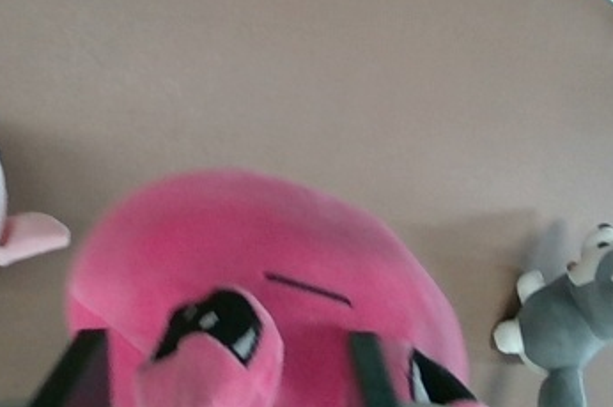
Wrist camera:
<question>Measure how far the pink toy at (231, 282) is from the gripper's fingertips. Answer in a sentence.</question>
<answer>From the end effector fingertips to the pink toy at (231, 282) it is 0.028 meters.</answer>
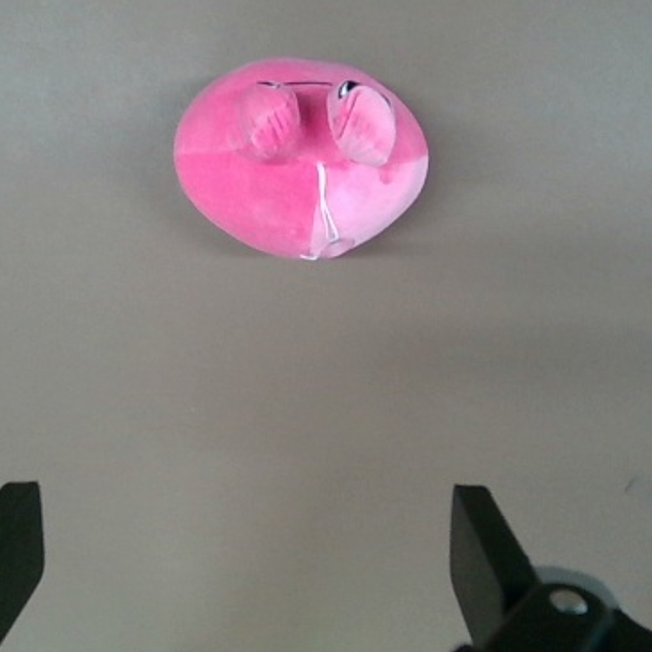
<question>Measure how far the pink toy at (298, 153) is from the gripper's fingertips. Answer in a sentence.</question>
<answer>From the end effector fingertips to the pink toy at (298, 153) it is 0.321 meters.</answer>
